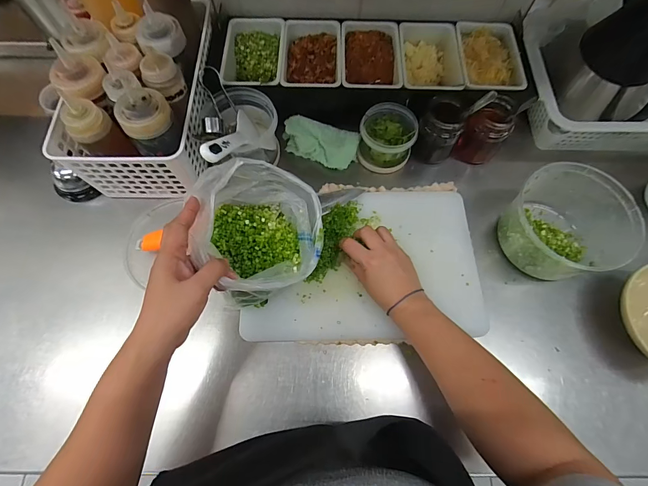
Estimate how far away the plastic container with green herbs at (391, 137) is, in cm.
52.2
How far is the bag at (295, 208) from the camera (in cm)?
39.6
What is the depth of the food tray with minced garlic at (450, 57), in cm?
54.7
